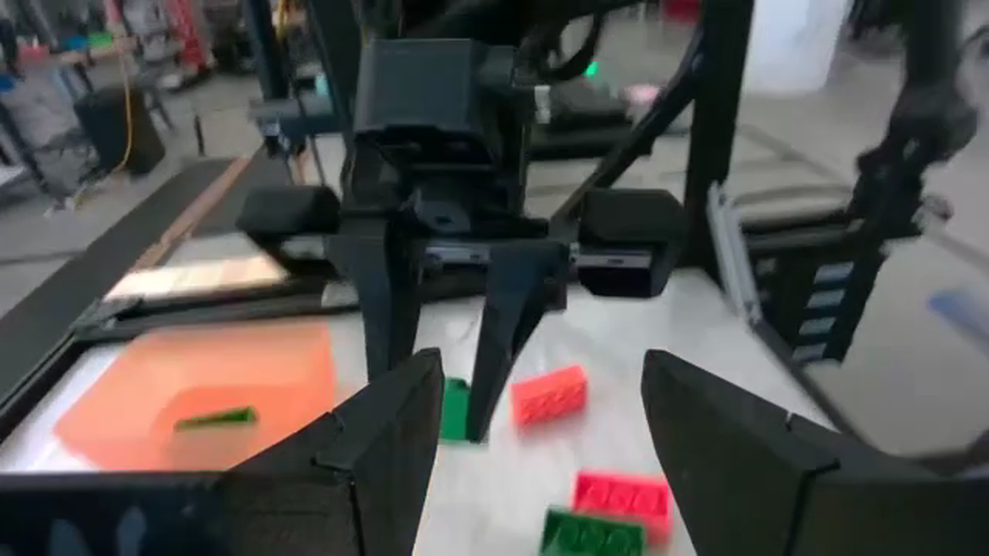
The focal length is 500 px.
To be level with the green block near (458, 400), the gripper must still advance 59 mm.
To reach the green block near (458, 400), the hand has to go left.
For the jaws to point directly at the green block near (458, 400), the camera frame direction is down.
